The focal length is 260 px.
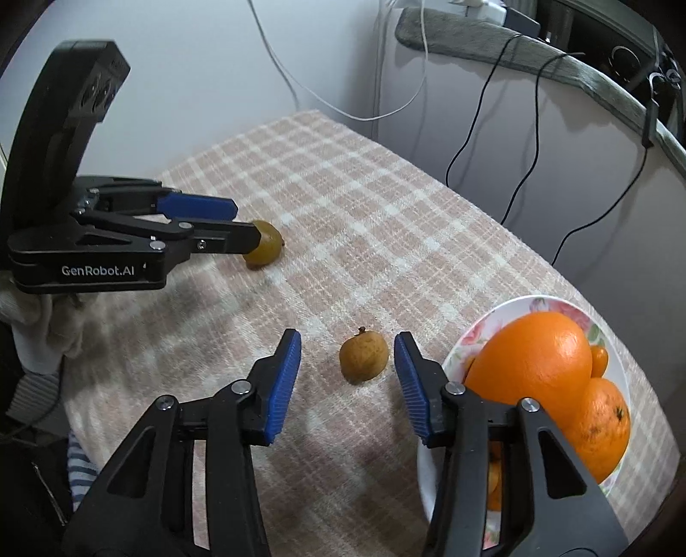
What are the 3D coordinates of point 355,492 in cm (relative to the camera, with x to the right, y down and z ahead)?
(0.6, 12.2, 10.6)

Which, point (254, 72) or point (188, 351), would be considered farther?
point (254, 72)

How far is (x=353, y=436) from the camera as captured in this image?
5.02 inches

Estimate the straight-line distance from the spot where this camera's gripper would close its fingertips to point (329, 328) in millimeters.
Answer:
40

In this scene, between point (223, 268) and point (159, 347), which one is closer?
point (159, 347)

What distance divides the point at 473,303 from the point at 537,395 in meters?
0.106

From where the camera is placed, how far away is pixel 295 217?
225 millimetres

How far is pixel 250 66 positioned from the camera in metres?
0.269

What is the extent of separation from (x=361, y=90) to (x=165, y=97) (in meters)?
0.351

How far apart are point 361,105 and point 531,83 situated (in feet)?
1.073

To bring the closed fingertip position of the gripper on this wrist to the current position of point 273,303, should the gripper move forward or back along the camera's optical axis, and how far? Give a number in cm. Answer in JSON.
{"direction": "forward", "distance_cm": 4.9}

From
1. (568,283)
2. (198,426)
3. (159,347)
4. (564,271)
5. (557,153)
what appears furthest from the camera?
(564,271)

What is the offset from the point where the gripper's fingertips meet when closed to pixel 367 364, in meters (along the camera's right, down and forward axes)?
(0.011, 0.014, 0.005)

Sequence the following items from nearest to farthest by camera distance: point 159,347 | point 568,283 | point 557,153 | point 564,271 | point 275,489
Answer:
1. point 275,489
2. point 159,347
3. point 568,283
4. point 557,153
5. point 564,271

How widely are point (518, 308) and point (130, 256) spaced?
20.3cm

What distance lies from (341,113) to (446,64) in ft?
0.712

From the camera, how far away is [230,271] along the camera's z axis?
7.59 inches

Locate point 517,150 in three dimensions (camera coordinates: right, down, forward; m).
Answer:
(0.260, -0.181, 0.306)

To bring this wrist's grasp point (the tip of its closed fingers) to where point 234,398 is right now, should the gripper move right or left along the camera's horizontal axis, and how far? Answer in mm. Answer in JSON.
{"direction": "left", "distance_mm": 36}

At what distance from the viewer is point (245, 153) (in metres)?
0.294

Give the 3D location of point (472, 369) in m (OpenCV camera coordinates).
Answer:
(0.063, 0.049, 0.114)

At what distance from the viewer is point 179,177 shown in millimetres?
271

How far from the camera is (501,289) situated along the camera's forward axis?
18.2 cm

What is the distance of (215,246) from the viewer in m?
0.128

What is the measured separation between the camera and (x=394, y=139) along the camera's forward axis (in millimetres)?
492

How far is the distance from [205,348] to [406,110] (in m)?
0.493

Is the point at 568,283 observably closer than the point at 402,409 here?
No
